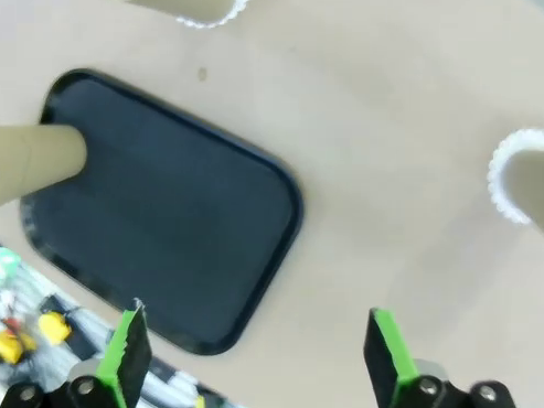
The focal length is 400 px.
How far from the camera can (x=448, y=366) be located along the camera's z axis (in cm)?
41.3

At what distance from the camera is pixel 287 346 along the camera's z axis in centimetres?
44.8

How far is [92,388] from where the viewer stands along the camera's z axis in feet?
0.30

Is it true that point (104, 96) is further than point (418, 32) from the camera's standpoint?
Yes

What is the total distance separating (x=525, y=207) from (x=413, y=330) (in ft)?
0.62

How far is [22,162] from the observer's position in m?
0.33

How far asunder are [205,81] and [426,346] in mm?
380

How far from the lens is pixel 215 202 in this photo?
16.71 inches

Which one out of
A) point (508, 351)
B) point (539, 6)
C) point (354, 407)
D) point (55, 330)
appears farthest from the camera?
point (55, 330)

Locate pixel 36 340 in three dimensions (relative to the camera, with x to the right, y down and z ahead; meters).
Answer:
(-0.517, 0.301, 0.742)

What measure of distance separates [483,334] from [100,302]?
480 mm

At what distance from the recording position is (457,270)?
0.39 meters

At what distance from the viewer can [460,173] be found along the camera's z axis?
1.213 feet

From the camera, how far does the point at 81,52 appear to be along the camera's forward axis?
0.42 metres

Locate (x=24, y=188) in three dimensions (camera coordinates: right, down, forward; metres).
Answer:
(-0.244, -0.017, 0.344)

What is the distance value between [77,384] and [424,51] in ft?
1.26

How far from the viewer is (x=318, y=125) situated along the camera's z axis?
38.8 centimetres

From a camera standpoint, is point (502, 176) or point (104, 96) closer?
point (502, 176)

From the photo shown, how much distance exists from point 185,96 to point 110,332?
0.50m

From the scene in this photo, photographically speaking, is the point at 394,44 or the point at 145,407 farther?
the point at 145,407

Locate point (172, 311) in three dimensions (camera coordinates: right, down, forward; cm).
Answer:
(-12.1, 13.2, 46.8)

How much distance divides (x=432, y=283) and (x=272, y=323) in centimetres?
18.5

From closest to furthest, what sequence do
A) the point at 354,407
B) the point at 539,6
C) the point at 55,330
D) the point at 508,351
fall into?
the point at 539,6, the point at 508,351, the point at 354,407, the point at 55,330
